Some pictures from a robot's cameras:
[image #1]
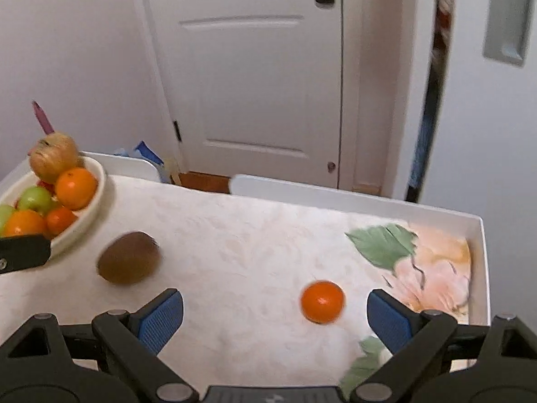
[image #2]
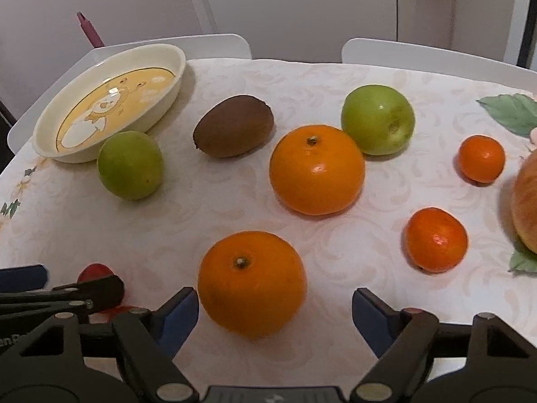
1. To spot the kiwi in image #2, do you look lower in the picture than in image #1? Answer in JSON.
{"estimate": "no"}
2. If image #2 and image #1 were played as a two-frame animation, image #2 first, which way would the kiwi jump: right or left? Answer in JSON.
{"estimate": "left"}
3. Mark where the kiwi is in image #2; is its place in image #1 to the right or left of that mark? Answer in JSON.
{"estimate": "left"}
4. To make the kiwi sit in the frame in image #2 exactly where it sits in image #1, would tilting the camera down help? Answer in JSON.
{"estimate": "no"}
